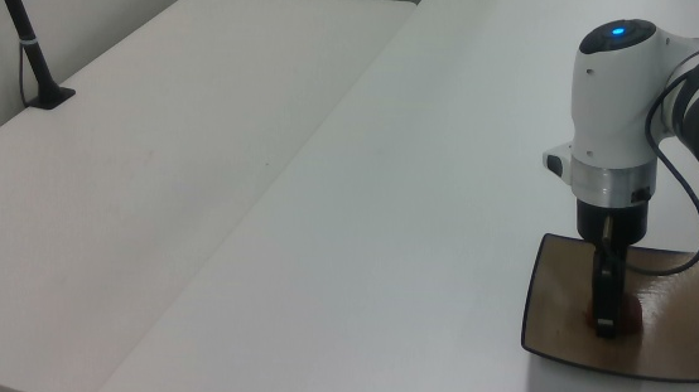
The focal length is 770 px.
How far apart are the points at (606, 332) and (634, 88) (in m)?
0.29
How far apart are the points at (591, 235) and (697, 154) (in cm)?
16.2
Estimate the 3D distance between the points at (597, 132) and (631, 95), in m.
0.05
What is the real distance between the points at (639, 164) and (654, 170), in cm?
2.7
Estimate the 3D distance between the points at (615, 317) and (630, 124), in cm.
21.7
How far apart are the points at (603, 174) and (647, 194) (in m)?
0.05
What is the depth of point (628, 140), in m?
0.76
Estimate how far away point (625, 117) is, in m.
0.74
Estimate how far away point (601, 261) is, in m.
0.83
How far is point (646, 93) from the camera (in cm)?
73.3
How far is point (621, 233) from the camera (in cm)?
81.3
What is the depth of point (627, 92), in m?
0.73
